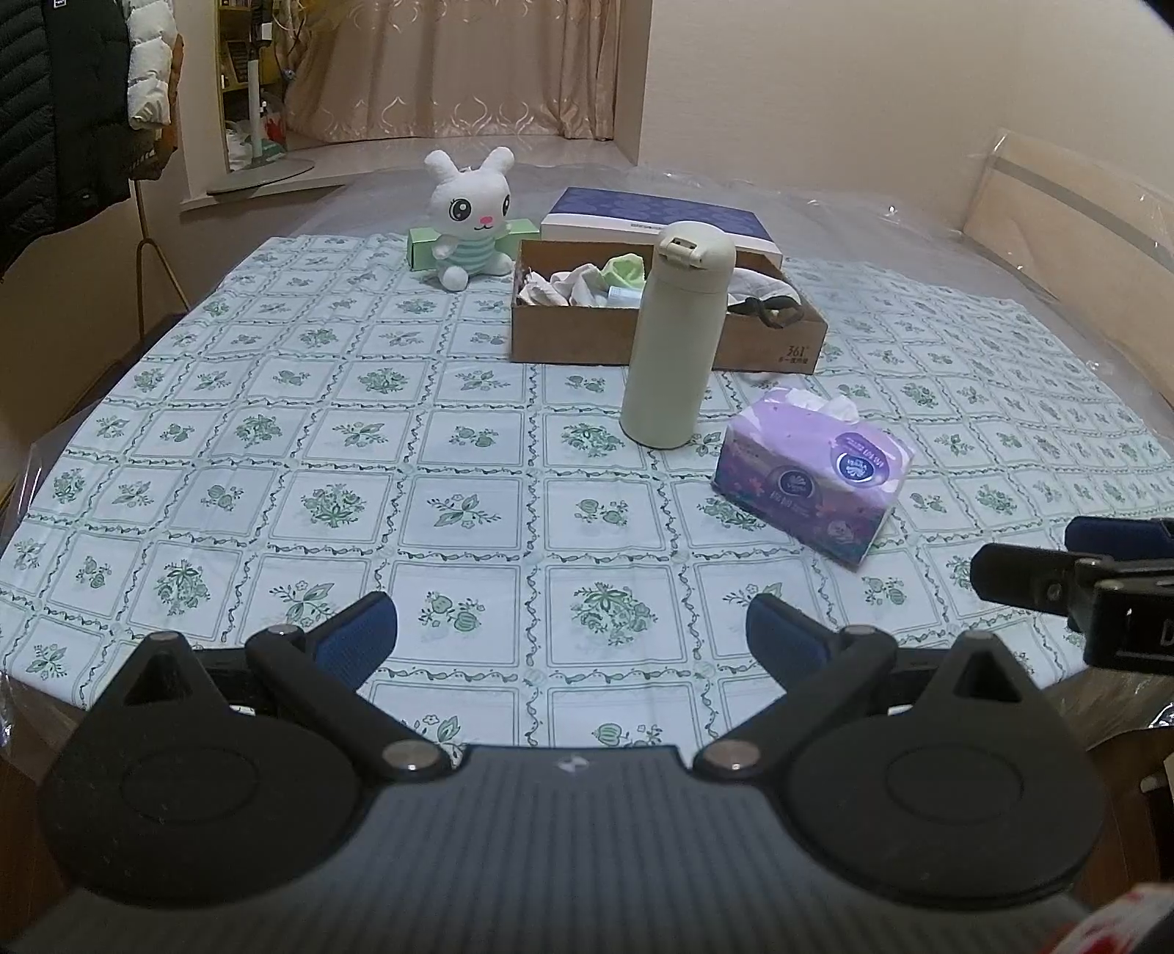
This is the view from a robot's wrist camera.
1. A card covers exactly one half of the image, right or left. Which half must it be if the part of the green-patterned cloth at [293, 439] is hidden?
left
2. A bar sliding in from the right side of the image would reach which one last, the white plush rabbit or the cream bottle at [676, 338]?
the white plush rabbit
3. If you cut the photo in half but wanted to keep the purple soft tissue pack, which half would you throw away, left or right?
left
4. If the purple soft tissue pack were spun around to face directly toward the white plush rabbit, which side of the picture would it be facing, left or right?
left
